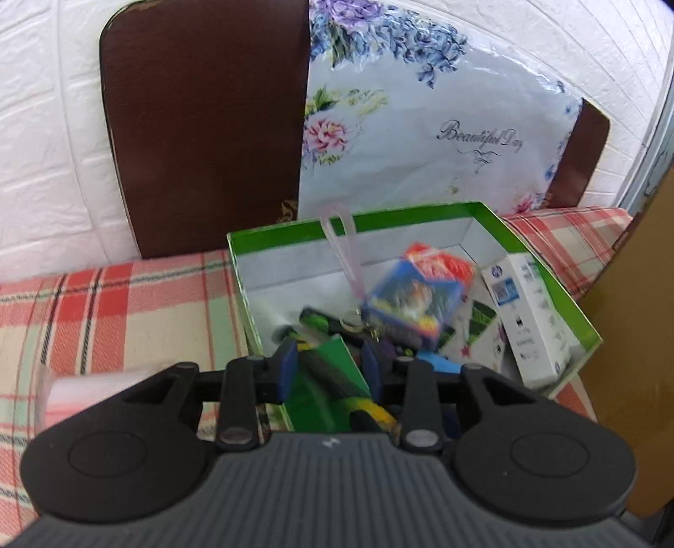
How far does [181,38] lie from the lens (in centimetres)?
16.5

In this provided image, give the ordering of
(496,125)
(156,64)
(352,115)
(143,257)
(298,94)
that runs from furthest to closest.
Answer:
(496,125) > (143,257) > (352,115) > (298,94) > (156,64)

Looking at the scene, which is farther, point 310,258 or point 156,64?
point 310,258

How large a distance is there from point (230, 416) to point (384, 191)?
306 mm

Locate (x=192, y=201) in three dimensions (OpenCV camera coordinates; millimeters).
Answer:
(-124, -64, 264)

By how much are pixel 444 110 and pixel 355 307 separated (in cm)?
22.1

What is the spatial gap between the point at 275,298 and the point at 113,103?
0.217 m

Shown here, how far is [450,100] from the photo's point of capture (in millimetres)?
275

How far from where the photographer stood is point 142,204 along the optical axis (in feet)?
0.812

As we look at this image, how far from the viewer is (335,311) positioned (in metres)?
0.270

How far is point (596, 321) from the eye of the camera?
23.3cm

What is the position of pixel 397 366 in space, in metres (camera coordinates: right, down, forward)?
(0.024, 0.033, 0.106)

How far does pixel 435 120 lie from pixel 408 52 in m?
0.084

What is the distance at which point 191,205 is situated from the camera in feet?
0.874

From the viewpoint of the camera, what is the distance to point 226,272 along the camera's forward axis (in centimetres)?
28.8

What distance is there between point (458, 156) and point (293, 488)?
0.373 metres

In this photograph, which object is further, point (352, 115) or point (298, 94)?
point (352, 115)

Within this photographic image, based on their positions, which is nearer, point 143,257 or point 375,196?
point 143,257

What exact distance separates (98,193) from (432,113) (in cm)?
33.9

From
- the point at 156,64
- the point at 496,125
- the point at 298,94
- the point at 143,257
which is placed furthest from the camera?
the point at 496,125

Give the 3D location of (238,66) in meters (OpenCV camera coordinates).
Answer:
(-0.068, -0.156, 0.195)

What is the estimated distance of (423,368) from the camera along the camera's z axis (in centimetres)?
9.6

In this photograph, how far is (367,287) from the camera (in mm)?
291
